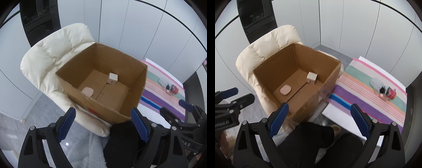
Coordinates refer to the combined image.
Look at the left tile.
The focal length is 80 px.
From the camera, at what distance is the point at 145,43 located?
3.029ft

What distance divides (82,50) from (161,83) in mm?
621

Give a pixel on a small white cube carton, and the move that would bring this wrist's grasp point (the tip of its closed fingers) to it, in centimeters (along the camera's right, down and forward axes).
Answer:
(112, 78), offset (5.3, -8.8, 32.5)

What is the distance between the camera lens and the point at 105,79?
0.513 m

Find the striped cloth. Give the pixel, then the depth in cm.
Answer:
(161, 94), 45.4 cm

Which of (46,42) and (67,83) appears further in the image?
(46,42)

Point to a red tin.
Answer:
[175,89]

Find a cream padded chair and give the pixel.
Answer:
[54,52]

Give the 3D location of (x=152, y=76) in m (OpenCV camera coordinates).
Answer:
(0.385, -0.091, 0.529)

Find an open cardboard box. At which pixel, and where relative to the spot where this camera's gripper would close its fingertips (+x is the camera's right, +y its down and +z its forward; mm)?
[120,72], offset (102, -123, 324)

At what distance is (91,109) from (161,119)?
42.9 cm

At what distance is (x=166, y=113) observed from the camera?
104 mm

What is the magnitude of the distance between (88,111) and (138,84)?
0.275 m

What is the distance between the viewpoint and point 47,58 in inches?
12.54

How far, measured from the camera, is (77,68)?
36.2 cm

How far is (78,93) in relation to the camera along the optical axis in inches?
9.14

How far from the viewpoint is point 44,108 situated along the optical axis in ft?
2.508

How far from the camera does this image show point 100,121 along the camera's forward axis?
12.80 inches

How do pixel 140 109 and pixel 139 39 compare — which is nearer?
pixel 140 109

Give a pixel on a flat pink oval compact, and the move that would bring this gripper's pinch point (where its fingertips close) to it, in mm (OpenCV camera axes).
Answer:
[87,91], offset (-85, -14, 308)

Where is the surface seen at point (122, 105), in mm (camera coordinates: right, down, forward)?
(112, 102, 438)

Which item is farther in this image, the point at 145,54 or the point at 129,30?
the point at 145,54

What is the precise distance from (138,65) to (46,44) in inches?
19.36
